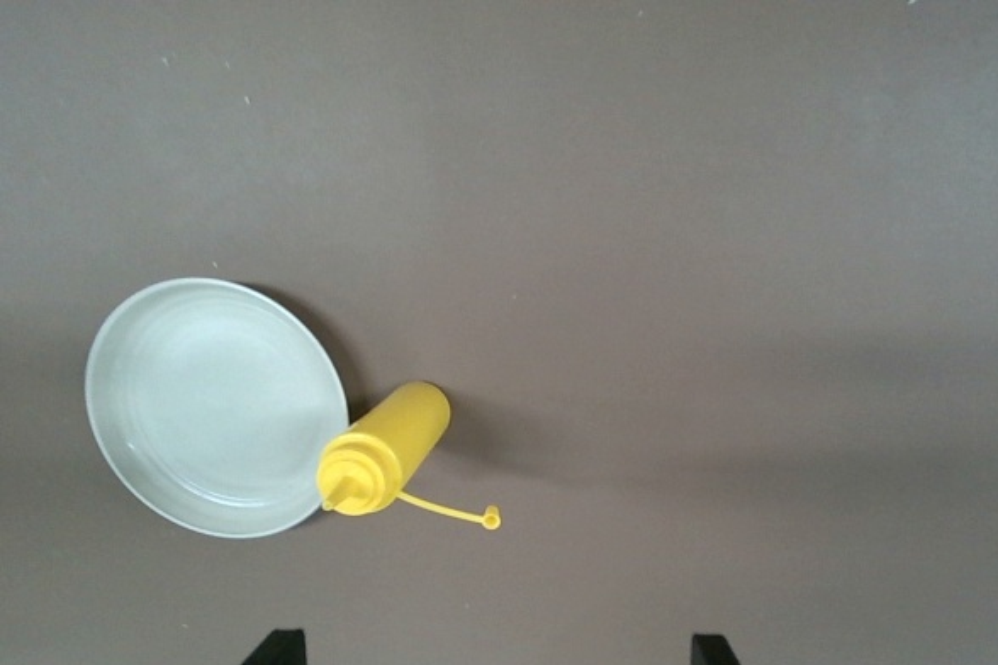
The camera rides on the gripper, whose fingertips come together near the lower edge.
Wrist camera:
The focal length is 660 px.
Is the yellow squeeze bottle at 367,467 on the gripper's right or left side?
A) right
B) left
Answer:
B
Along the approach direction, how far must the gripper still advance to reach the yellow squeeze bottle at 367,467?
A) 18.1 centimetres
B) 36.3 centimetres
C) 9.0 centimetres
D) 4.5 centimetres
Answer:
A
